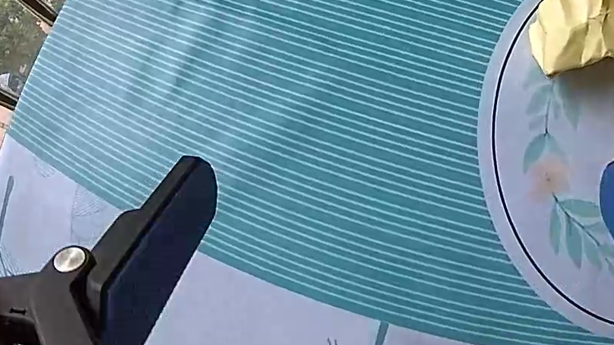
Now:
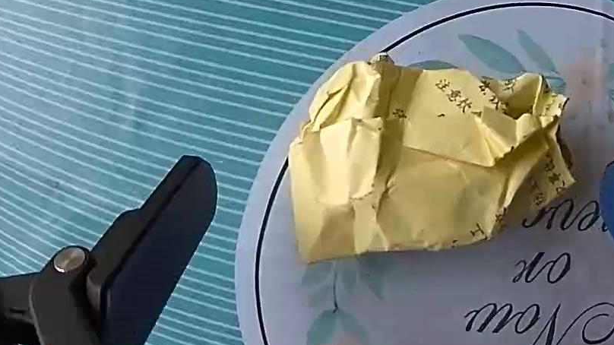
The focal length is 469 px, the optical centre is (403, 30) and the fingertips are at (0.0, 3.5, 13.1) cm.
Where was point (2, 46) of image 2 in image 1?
out of view
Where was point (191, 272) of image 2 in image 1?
[445, 104]
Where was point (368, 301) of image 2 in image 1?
[566, 129]
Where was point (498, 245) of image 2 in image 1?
out of view
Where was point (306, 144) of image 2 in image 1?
out of view
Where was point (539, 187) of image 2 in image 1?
out of view
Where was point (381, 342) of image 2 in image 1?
[574, 161]
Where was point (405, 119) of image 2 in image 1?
out of view
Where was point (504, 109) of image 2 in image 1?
out of view
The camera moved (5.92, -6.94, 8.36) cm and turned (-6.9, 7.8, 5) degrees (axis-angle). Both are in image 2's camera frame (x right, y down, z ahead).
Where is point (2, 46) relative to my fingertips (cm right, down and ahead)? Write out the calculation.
In image 1: out of view, so can't triangulate
Depth ≈ 13.4 cm
Right of the camera ≈ -15.8 cm
Down from the camera ≈ 0.6 cm
From the fingertips = (right, down, depth) - fingertips = (-15.8, 0.6, 13.4) - (0.0, 3.5, 13.1) = (-15.8, -2.9, 0.3) cm
Between the fingers? no
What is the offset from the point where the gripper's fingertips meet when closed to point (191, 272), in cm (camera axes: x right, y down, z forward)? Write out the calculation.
In image 1: (445, 104)
Lens distortion: too large to triangulate
Depth ≈ 12.3 cm
Right of the camera ≈ -6.7 cm
Down from the camera ≈ 7.7 cm
From the fingertips = (right, down, depth) - fingertips = (-6.7, 7.7, 12.3) - (0.0, 3.5, 13.1) = (-6.7, 4.2, -0.8) cm
Between the fingers? no
